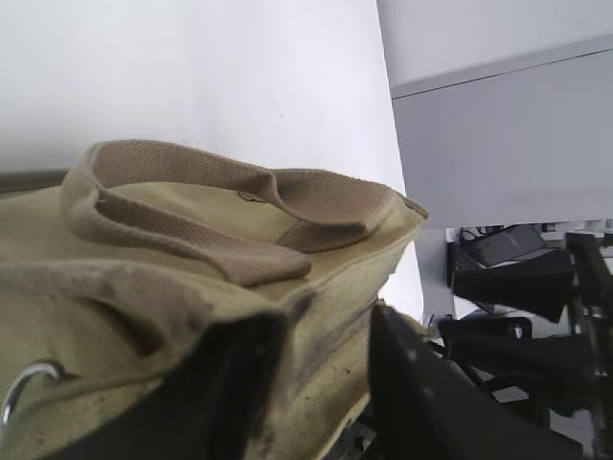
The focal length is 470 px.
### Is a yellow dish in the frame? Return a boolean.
False

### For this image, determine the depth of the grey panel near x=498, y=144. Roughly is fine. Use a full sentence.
The estimated depth of the grey panel near x=498, y=144 from the camera is 24 in.

